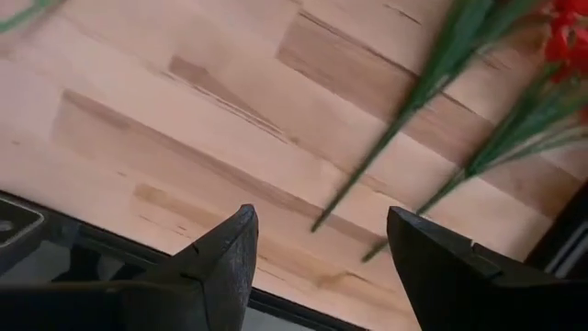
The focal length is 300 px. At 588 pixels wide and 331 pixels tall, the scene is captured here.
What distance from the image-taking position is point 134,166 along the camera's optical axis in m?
0.228

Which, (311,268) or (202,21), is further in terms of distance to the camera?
(311,268)

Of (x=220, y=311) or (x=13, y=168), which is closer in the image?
(x=220, y=311)

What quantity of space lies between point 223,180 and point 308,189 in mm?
70

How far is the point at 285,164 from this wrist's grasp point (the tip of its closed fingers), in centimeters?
13.5

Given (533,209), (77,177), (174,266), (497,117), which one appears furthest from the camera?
(533,209)

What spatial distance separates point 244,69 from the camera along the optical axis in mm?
218

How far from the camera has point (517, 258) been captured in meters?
0.296

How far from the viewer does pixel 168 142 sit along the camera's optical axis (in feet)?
0.741

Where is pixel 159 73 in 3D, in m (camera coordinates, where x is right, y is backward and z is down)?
(-0.101, -0.212, -0.067)

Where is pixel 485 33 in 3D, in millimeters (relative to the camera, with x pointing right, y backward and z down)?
(134, -212, -96)

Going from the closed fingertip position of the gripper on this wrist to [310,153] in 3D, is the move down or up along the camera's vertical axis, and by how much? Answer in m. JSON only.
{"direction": "up", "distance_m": 0.029}

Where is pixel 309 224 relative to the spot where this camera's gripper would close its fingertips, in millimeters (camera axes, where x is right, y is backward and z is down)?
(-3, -149, 32)

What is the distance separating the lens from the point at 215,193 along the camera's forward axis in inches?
9.50

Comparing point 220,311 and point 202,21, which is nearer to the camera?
point 220,311

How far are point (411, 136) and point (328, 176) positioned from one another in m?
0.076

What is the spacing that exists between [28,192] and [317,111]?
0.231 metres

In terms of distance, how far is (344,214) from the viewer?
25.9 centimetres

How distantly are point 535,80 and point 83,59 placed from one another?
1.140 feet

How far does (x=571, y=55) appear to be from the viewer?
0.718 ft

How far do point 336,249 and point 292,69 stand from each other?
16.0 centimetres

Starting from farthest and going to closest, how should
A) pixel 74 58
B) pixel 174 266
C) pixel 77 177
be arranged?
pixel 77 177, pixel 74 58, pixel 174 266

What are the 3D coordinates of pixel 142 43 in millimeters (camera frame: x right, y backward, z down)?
(-110, -206, -86)

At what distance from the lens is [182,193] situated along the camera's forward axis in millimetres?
238

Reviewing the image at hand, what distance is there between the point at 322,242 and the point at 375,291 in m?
0.078

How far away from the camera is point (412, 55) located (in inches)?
8.98

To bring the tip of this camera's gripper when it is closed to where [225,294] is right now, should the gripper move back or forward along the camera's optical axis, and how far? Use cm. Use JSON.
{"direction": "back", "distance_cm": 3.9}
